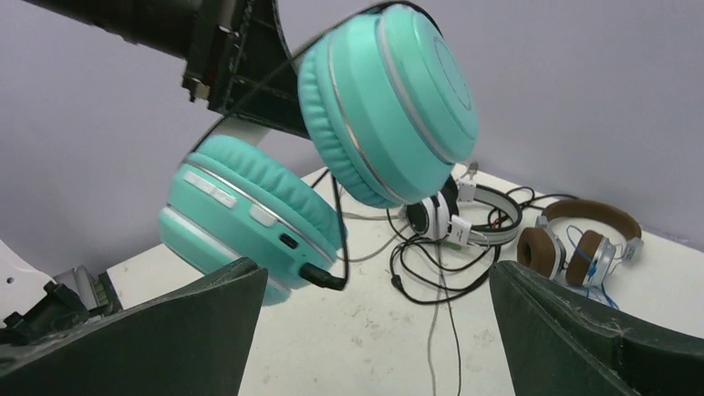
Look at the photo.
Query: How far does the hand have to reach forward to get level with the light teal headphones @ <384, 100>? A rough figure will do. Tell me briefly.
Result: The axial distance from the jaws to the light teal headphones @ <384, 100> is 4 centimetres.
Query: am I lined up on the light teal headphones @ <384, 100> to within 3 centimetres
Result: nope
